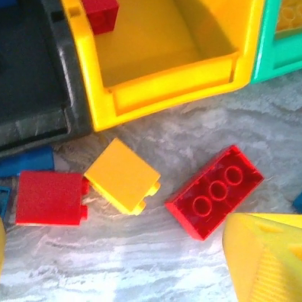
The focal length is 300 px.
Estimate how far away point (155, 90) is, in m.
0.199
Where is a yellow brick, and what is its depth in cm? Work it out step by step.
Location: (122, 175)
Opposite edges: (98, 157), (145, 197)
Size in pixels = √((145 − 98)² + (197 − 157)²) = 62 px
Physical size ≈ 3.9 cm
Depth = focal length × physical size ÷ size in pixels = 300 × 3.9 ÷ 62 = 18.9 cm
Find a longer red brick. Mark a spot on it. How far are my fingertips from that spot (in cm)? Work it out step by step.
Where the fingertips would meet: at (112, 232), depth ≈ 9.3 cm
Longer red brick: at (215, 189), depth ≈ 20.7 cm
Ahead = object depth − fingertip depth = 20.7 − 9.3 = 11.4 cm
Right of the fingertips ≈ 7.3 cm
Down from the fingertips ≈ 1.4 cm
Straight-line distance = √(ahead² + right² + down²) = √(11.4² + 7.3² + 1.4²) = 13.6 cm
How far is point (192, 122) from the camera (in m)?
0.239
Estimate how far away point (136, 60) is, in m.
0.245
